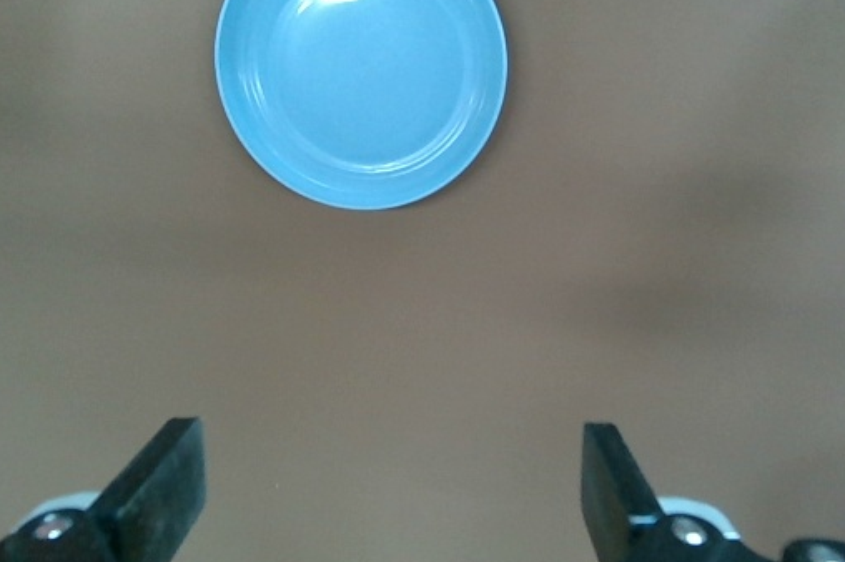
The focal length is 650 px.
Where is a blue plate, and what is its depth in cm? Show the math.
Position in the image: (361, 50)
Endpoints: (215, 59), (506, 59)
Size in pixels = 506 - 215 = 291 px
Actual size: about 20.0 cm
Distance from the camera = focal length * actual size / size in pixels = 650 * 20.0 / 291 = 44.7 cm
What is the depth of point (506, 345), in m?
0.504
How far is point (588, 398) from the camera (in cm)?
51.1
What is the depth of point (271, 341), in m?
0.518
